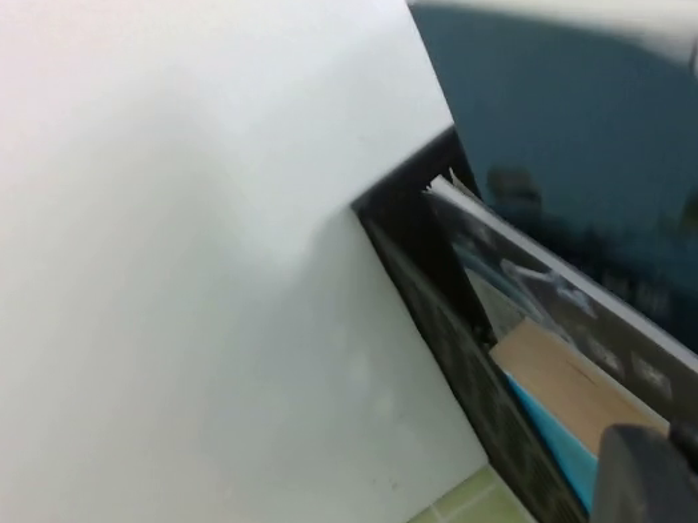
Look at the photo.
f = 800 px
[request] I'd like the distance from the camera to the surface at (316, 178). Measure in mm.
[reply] Depth: 472 mm.
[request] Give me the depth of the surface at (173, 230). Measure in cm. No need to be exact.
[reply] The surface at (173, 230) sits about 45 cm away.
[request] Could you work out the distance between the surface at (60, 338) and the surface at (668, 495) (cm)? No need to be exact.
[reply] roughly 41 cm
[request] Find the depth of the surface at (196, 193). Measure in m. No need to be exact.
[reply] About 0.45 m from the camera.
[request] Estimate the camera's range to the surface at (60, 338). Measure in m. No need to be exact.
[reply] Roughly 0.45 m from the viewpoint.
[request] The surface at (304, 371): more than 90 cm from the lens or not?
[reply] no
